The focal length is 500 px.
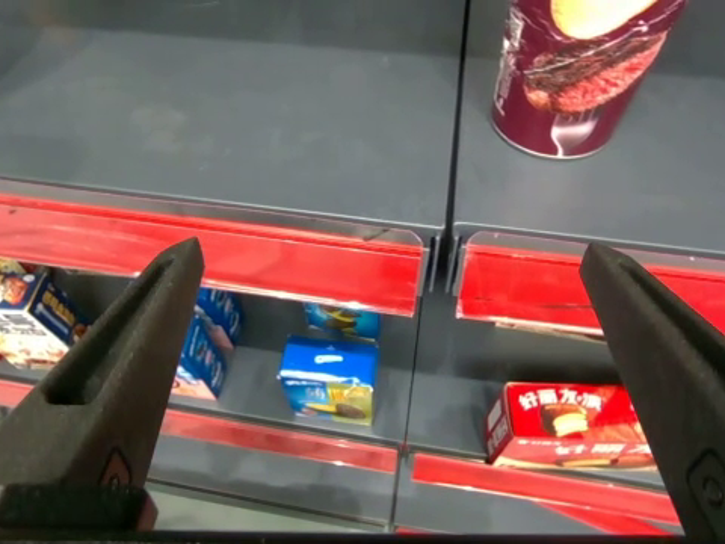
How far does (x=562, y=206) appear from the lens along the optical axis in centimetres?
24.8

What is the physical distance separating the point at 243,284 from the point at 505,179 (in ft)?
0.497

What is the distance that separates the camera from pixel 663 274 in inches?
9.10

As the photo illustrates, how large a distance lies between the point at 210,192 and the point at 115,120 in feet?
0.298

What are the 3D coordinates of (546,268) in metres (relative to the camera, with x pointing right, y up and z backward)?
(0.087, 0.002, -0.236)

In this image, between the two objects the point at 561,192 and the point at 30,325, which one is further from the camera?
the point at 30,325

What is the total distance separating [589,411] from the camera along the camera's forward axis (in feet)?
1.649

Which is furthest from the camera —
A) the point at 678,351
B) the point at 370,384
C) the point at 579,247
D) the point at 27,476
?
the point at 370,384

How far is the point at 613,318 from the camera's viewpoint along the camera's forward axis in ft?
0.358

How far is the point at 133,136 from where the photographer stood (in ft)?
0.939

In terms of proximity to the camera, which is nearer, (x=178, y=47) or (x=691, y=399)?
(x=691, y=399)

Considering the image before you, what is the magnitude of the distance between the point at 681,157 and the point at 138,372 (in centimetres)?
28.6

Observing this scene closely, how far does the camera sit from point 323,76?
0.311m

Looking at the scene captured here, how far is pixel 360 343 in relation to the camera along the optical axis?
53.4 centimetres

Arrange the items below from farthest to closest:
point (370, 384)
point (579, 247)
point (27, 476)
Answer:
point (370, 384)
point (579, 247)
point (27, 476)

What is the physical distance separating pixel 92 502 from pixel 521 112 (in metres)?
0.248

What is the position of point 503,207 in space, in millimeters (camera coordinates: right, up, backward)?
(71, 32, -249)

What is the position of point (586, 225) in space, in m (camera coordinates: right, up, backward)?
(0.109, 0.022, -0.241)

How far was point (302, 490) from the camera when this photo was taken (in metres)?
0.836

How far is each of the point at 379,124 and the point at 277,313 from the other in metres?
0.457

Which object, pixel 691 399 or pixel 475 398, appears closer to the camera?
pixel 691 399

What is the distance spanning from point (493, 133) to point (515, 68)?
0.143 ft

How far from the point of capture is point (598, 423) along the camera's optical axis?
497 mm
